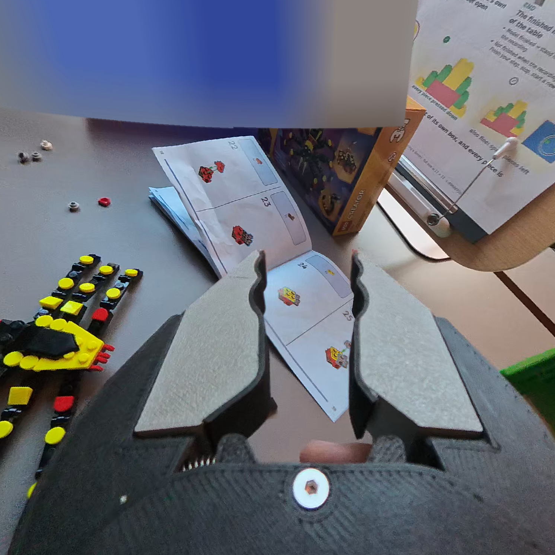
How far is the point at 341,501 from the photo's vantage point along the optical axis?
0.154 ft

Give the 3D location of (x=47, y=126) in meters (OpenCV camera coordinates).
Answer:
(-0.233, -0.157, 0.347)

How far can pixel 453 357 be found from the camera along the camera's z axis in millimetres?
74

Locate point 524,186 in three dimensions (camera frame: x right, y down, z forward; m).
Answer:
(0.215, -0.079, 0.235)

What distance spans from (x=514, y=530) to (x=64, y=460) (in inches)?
3.08

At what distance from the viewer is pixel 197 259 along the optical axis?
0.276m

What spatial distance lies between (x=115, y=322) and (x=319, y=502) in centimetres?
21.2

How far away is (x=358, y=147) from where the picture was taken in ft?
0.870

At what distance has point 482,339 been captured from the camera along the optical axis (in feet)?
0.926

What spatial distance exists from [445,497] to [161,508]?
45 millimetres

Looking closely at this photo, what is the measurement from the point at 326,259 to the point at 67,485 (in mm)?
262

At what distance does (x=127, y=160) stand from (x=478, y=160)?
35.2 centimetres

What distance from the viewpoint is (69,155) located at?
12.82 inches

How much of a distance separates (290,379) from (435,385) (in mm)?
164

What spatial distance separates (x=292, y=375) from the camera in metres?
0.224

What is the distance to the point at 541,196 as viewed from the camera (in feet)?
0.751

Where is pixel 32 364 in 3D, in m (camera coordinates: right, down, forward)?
(-0.131, 0.048, 0.182)

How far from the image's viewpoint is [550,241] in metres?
0.223
